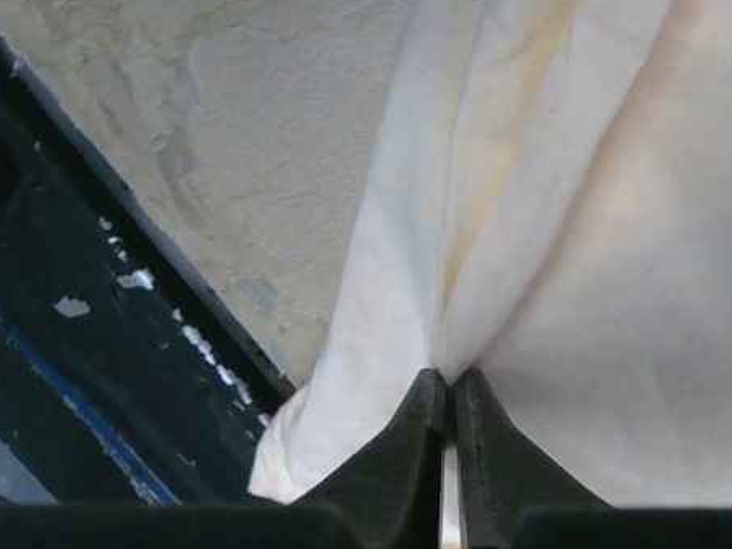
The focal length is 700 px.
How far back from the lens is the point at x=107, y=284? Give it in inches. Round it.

Around 8 inches.

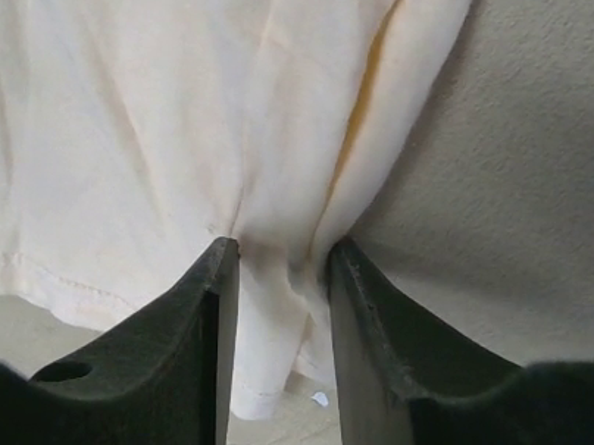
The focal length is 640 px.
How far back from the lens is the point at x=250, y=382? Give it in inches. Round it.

Around 7 inches.

